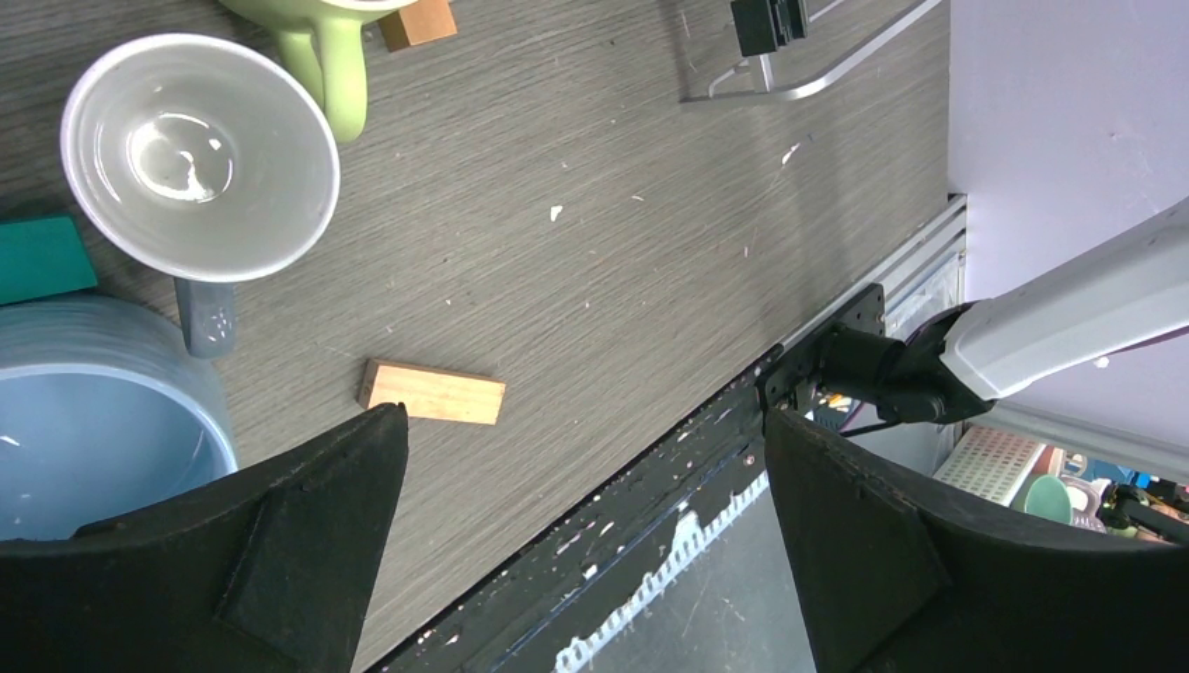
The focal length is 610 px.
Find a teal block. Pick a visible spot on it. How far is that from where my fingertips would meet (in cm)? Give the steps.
Where the fingertips would meet: pixel (584, 413), depth ≈ 14.9 cm
Teal block: pixel (42, 258), depth ≈ 20.0 cm
Forward = object depth - fingertip depth = 20.0 - 14.9 = 5.1 cm
Right of the fingertips ≈ -18.2 cm
Down from the fingertips ≈ -4.5 cm
Distance = √(forward² + right² + down²) = √(5.1² + (-18.2)² + (-4.5)²) = 19.4 cm
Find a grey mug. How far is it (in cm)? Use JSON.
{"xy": [204, 154], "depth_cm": 23.4}
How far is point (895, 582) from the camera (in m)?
0.084
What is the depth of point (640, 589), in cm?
48.1
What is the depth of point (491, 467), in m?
0.367
